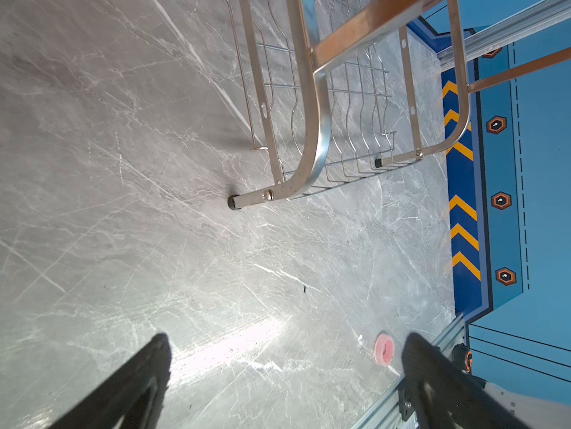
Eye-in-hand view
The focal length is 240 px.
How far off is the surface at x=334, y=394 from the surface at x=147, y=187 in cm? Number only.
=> 37.5
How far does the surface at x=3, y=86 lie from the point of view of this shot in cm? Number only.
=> 16.6
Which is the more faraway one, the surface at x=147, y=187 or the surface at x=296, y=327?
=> surface at x=296, y=327
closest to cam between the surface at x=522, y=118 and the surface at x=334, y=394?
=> surface at x=334, y=394
